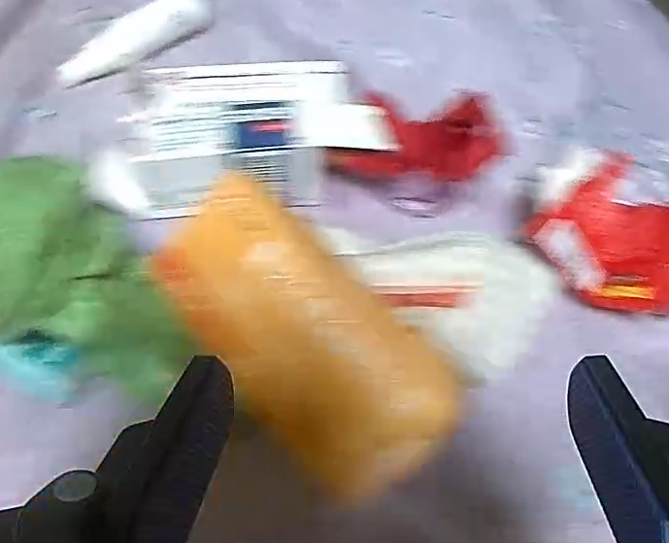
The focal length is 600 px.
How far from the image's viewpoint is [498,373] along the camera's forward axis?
22.0 cm

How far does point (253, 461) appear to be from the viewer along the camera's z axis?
0.632 ft

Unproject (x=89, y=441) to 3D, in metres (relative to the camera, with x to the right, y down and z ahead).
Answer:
(-0.086, 0.060, 0.191)

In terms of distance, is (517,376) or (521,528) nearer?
(521,528)

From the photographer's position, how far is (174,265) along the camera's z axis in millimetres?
192

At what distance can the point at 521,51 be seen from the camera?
1.251 ft

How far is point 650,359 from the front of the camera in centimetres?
22.4

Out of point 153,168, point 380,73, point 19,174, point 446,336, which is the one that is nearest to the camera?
point 19,174

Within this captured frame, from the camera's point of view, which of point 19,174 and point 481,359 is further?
point 481,359

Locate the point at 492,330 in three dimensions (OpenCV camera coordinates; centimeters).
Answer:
(5.4, 2.1, 20.2)

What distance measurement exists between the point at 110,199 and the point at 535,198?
7.99 inches

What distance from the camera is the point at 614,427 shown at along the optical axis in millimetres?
86

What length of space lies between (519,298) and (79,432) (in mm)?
162

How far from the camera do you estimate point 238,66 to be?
0.315 metres

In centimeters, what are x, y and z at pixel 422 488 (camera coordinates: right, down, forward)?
(2.8, 7.3, 18.9)

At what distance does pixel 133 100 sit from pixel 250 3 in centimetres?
13.7

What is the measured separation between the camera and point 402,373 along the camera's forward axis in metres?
0.175

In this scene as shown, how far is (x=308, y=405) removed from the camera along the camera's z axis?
0.178m

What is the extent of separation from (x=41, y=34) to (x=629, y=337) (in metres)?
0.395

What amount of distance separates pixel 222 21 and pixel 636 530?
0.383 metres

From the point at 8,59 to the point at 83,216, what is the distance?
22.7 cm

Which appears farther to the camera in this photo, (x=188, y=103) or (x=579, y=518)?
(x=188, y=103)

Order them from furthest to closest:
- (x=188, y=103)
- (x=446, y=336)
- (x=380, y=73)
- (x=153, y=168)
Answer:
(x=380, y=73)
(x=188, y=103)
(x=153, y=168)
(x=446, y=336)
